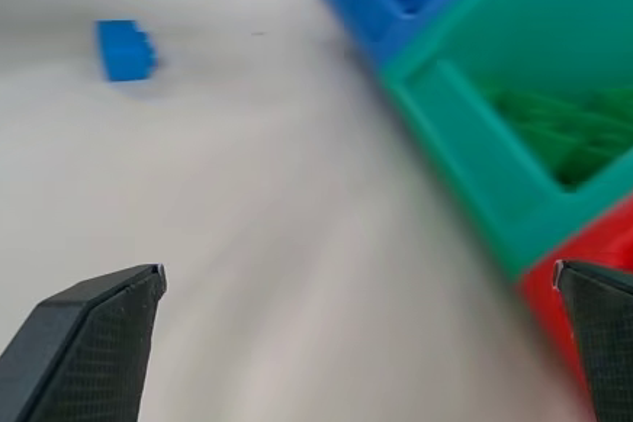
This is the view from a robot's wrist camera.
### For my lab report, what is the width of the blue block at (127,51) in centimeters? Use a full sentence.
The real width of the blue block at (127,51) is roughly 2.4 cm.

